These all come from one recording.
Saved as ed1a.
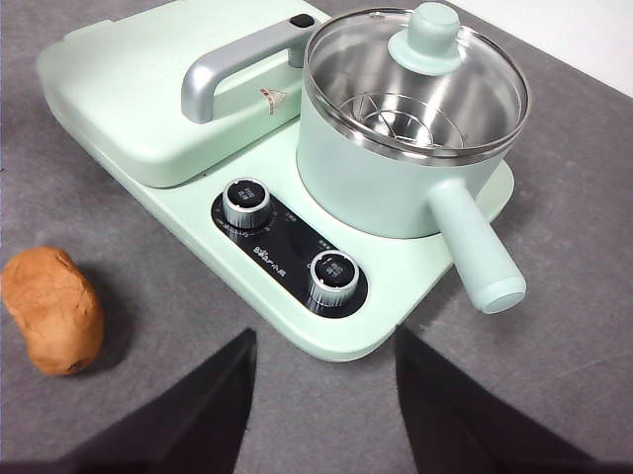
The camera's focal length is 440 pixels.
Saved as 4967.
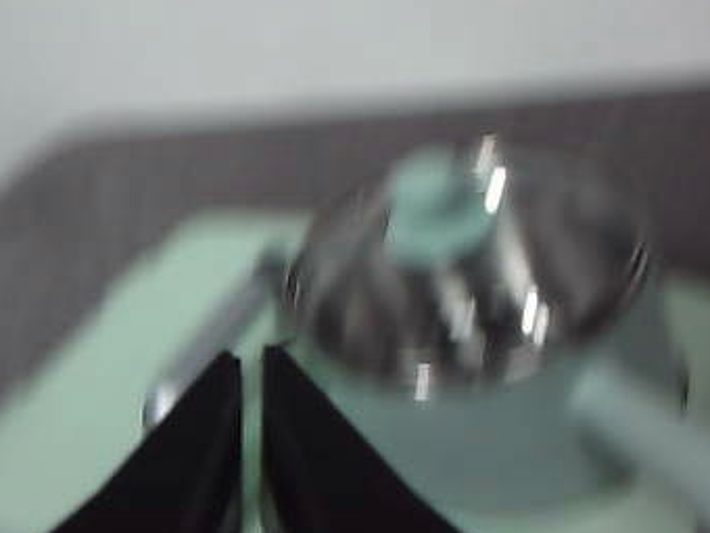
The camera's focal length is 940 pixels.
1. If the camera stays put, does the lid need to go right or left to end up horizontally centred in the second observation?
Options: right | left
left
